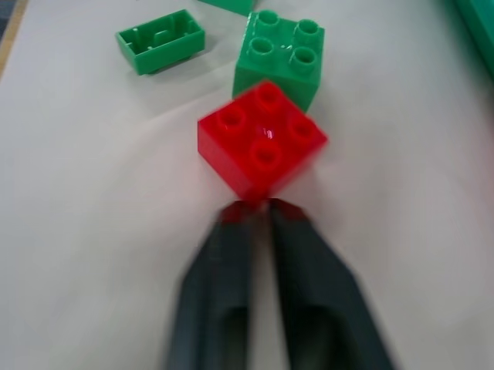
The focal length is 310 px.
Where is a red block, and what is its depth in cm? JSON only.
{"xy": [262, 139], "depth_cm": 9.2}
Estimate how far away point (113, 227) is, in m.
0.102
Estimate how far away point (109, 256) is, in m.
0.098
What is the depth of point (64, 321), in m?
0.088
